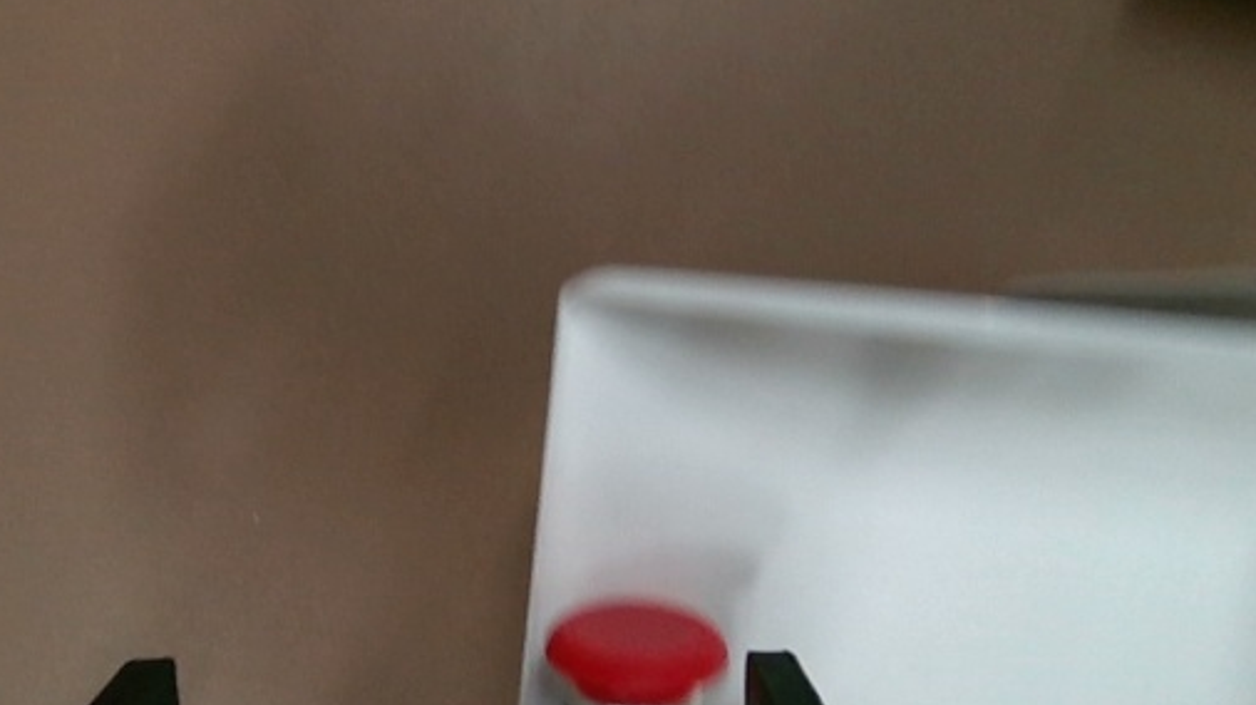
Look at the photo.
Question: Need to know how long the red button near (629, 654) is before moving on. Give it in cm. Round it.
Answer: Roughly 4cm at its longest.

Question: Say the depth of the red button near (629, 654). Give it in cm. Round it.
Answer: It's 22cm away.

